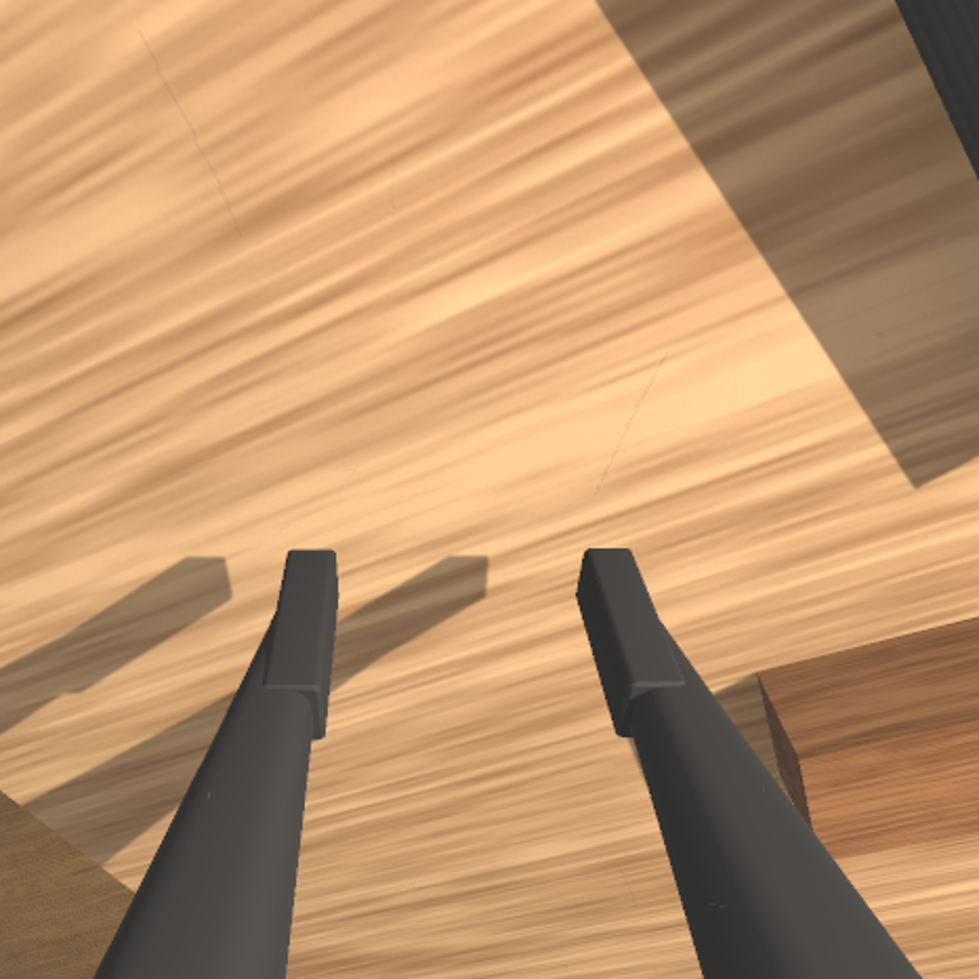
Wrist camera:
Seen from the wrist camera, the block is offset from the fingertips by 3.6 inches to the right.
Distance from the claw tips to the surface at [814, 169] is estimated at 3.2 inches.
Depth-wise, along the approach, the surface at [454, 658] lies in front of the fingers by 0.7 inches.
